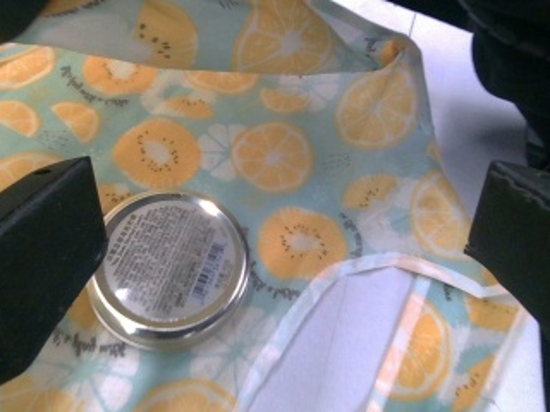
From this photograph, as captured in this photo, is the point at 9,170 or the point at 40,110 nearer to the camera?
the point at 9,170

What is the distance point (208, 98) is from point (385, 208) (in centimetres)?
12.7

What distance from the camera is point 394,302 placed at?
0.629 ft

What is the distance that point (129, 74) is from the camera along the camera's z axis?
0.232 meters

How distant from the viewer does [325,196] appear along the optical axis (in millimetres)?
214

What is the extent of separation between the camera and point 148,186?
0.196 metres

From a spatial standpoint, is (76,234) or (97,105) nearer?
(76,234)

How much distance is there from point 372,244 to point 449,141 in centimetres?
11.9

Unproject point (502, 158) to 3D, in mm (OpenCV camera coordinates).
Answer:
(163, -34, 271)

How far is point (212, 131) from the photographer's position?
0.733 feet

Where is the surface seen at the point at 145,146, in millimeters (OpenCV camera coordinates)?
(-73, -34, 208)

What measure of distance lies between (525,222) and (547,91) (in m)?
0.154

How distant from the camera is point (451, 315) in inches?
7.54

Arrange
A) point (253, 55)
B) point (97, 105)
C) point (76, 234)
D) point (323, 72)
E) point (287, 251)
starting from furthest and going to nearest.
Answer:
1. point (97, 105)
2. point (287, 251)
3. point (323, 72)
4. point (253, 55)
5. point (76, 234)

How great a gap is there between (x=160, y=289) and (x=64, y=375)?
0.051 meters

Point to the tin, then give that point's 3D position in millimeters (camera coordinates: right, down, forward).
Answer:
(169, 266), at (-44, 25, 154)

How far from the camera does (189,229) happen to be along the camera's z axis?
16.5 cm

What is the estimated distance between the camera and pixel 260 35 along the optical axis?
0.434ft
